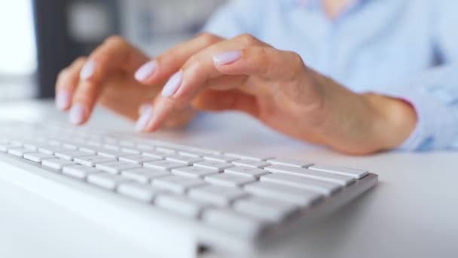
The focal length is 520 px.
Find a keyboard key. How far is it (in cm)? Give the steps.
Location: (312, 174)
Edge pixels: (266, 167), (354, 181)
Size in pixels = sqrt((354 - 266)^2 + (181 - 167)^2) = 89 px
Real size ≈ 3.5 cm
Depth = focal length * real size / size in pixels = 520 * 3.5 / 89 = 20.4 cm
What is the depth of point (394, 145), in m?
0.29
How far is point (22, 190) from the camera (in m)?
0.22
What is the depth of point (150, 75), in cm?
29.0
